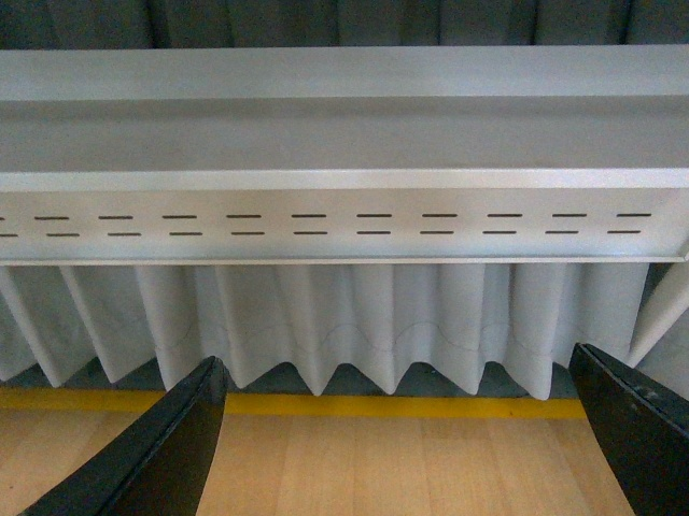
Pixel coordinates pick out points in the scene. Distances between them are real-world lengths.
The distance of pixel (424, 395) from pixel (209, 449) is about 31.3 inches.
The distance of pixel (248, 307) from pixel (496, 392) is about 19.4 inches.
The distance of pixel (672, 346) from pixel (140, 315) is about 36.0 inches.
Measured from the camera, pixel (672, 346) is 27.4 inches away.
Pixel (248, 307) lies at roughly 28.9 inches from the camera.
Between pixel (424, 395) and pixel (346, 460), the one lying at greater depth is pixel (424, 395).
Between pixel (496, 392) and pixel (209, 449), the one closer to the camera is pixel (209, 449).
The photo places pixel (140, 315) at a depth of 30.6 inches.
